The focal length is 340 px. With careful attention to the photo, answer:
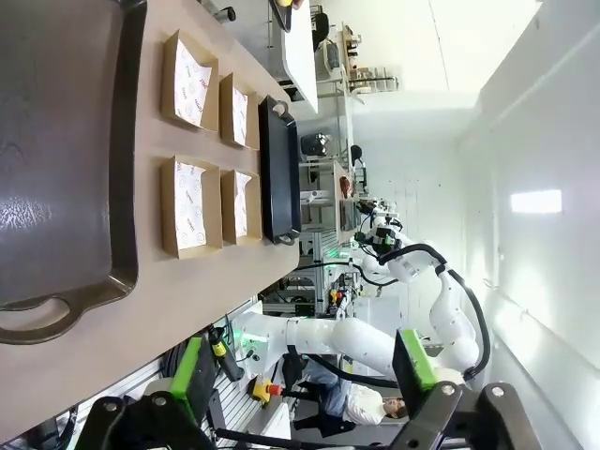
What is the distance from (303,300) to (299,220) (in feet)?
5.597

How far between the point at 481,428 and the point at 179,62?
0.569 metres

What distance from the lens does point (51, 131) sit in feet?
0.844

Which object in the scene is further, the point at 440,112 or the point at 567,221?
the point at 440,112

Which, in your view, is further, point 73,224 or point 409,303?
point 409,303

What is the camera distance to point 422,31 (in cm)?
357.1

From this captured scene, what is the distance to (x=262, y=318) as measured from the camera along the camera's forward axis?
3.472 feet

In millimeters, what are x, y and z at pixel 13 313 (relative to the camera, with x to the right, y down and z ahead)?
(-247, 72, 211)

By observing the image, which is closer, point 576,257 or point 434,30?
point 576,257

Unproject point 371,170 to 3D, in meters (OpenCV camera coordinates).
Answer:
(1.037, -0.862, 4.783)

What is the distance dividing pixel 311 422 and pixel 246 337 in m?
2.647

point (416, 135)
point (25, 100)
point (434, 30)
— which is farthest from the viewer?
point (416, 135)

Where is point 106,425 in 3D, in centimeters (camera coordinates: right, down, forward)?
(-5.7, 5.8, 7.7)

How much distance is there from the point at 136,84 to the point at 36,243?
0.707 ft

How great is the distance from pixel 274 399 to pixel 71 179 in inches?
45.92

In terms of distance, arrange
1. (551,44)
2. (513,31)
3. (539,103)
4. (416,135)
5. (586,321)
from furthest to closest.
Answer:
(416,135), (513,31), (539,103), (551,44), (586,321)

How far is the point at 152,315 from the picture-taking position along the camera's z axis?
1.356 ft

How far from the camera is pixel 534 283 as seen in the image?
2566 millimetres

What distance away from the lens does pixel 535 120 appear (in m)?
2.407

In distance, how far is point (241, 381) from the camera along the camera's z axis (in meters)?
0.987

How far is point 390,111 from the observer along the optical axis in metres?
4.214

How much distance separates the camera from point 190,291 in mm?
508

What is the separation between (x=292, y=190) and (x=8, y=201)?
90.6cm
